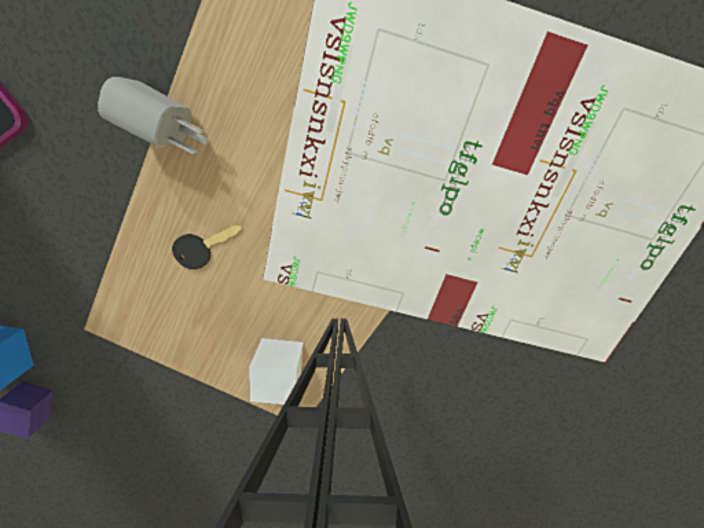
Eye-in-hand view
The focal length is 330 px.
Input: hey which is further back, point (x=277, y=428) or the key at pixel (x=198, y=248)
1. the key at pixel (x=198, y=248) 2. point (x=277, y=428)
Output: 1.
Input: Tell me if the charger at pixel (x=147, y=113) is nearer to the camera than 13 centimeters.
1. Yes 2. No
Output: 2.
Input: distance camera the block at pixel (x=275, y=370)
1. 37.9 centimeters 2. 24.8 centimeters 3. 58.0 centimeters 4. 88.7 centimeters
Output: 2.
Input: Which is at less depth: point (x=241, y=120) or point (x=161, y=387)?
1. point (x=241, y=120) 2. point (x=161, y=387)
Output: 1.
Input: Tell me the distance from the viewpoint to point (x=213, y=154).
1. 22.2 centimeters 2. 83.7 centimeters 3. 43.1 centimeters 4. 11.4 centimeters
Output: 1.
